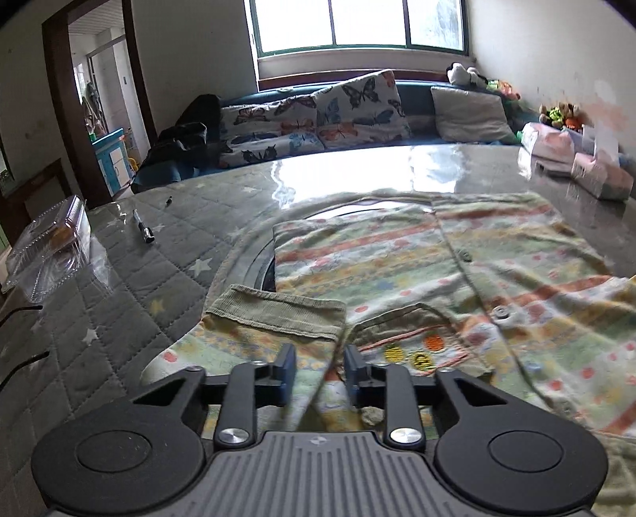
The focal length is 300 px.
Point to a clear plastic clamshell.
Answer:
(48, 251)

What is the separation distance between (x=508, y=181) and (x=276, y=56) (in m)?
2.459

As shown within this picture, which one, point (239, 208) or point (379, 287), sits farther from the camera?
point (239, 208)

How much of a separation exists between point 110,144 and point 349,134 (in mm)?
2651

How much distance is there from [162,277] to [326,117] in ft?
5.460

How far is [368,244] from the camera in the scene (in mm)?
273

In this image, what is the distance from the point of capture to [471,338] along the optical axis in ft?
0.580

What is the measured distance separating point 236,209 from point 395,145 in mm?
1510

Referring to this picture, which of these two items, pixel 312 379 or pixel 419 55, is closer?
pixel 312 379

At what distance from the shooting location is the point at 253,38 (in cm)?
158.6

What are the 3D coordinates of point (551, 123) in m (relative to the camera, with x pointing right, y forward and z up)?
(1.572, 1.339, 1.067)

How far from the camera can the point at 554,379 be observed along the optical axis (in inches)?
5.21

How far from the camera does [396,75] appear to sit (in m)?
1.915

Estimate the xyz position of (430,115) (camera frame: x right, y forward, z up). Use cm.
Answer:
(75.1, 171.9, 113.5)

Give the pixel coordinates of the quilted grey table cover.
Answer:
(131, 278)

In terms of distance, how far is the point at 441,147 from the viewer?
49.6 cm

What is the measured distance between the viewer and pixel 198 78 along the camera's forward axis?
4.973 feet

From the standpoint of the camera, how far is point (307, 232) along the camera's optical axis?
29.4cm

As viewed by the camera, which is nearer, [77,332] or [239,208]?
[77,332]
